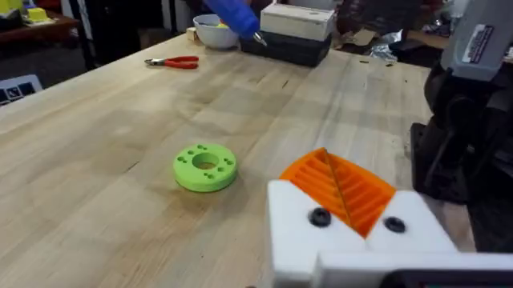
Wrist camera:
Wider than 200 mm? I mean the bright green disc. (yes/no) -> No.
Say which is nearer to the lens: the white bowl or the bright green disc. -> The bright green disc.
How far back from the lens is the screw near column 319, row 216, in mm? Roughly is fine. -> 110 mm.
